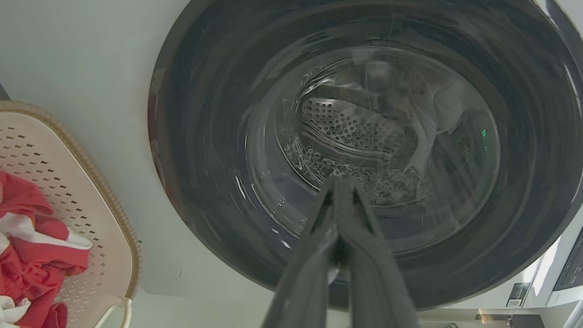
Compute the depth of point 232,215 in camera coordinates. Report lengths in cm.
Approx. 44.4 cm.
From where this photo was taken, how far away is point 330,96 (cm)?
Approx. 38.3 cm.
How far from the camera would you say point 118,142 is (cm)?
Approx. 43.8 cm.
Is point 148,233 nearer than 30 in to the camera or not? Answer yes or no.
Yes.
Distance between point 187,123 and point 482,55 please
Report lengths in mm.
Approx. 309 mm.
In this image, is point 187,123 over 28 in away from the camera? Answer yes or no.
No.
